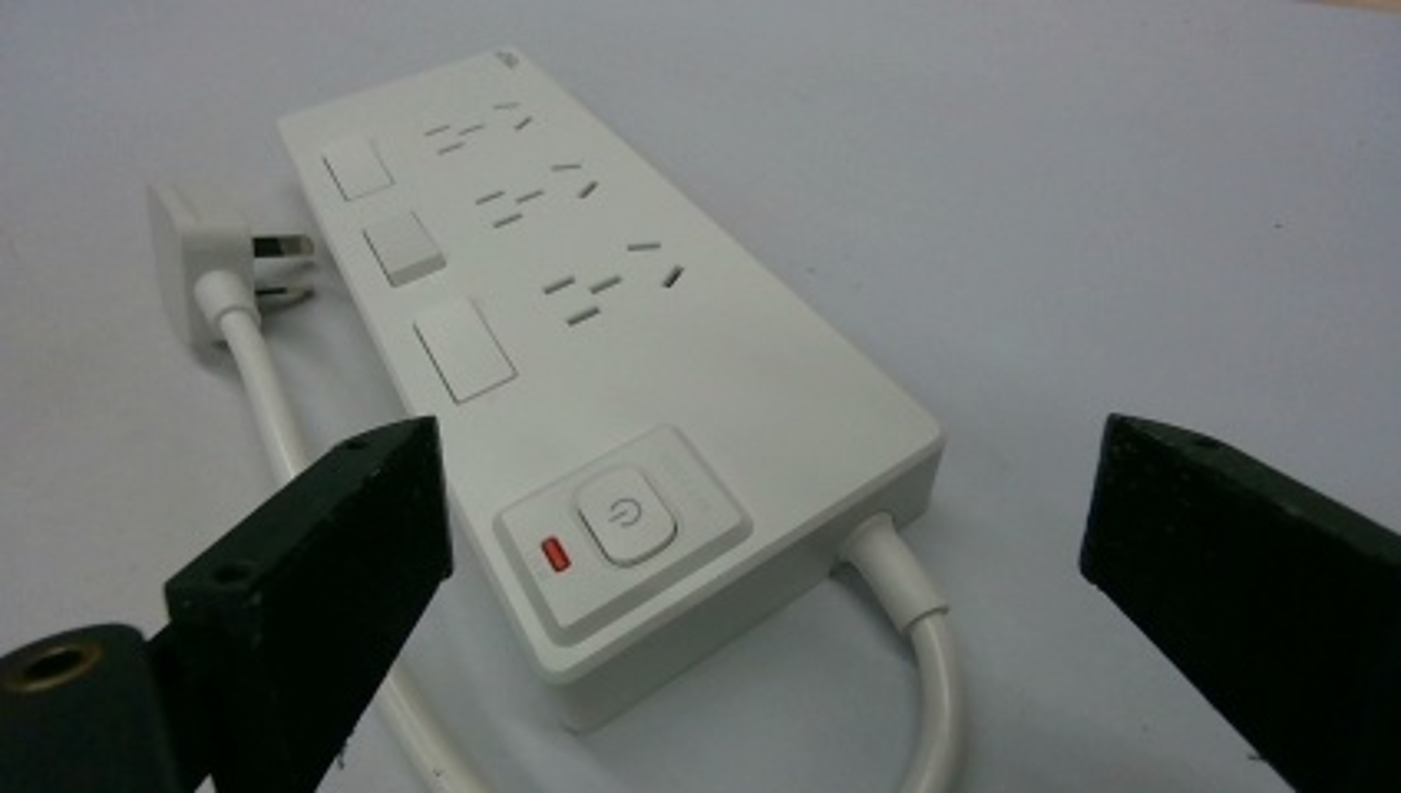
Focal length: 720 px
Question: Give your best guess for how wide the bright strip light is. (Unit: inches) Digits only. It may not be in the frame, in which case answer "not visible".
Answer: not visible

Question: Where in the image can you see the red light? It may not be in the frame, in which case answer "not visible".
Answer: (556, 553)

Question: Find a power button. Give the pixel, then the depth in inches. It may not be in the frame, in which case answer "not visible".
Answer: (622, 517), 4.9 inches

